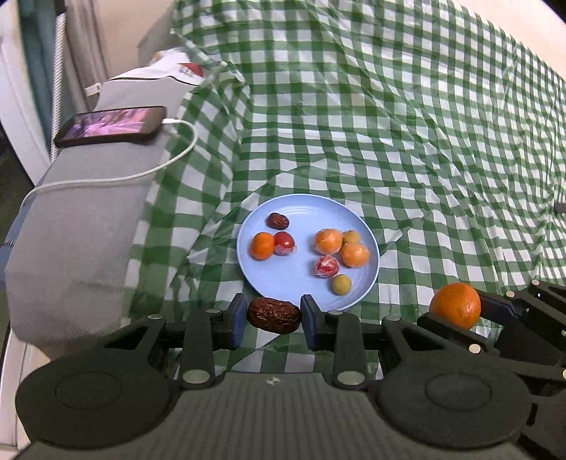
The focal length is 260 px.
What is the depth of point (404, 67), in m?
0.537
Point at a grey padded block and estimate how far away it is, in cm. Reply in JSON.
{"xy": [81, 248], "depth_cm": 18.9}
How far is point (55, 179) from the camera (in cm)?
21.5
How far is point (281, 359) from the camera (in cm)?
27.9
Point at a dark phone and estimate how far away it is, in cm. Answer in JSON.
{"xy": [111, 126], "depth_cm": 27.1}
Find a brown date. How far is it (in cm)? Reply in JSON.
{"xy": [274, 316], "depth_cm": 13.3}
